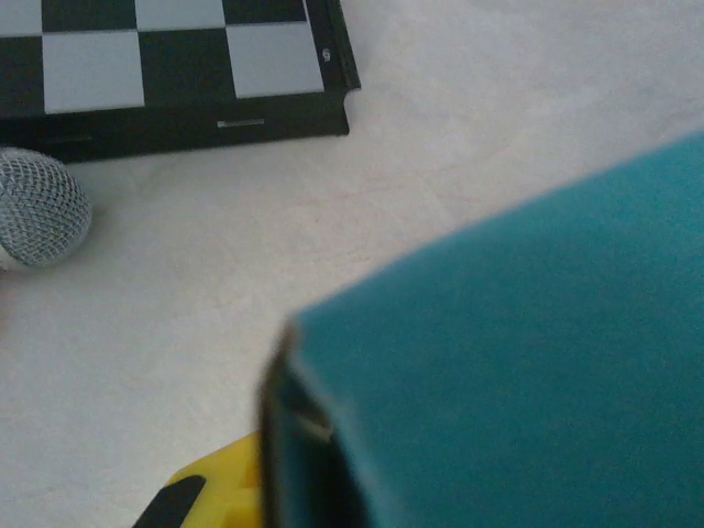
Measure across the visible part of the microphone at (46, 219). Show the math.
Actual size ≈ 4.7 cm
Endpoints: (46, 155), (46, 266)
Size in the image = 266 − 155 = 111 px
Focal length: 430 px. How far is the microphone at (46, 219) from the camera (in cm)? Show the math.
Depth = focal length × actual size / size in the image = 430 × 4.7 / 111 = 18.2 cm
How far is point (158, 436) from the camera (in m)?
0.189
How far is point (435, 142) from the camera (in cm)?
25.1
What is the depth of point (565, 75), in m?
0.280
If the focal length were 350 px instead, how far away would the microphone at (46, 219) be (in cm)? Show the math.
Depth = focal length × actual size / size in the image = 350 × 4.7 / 111 = 14.8 cm
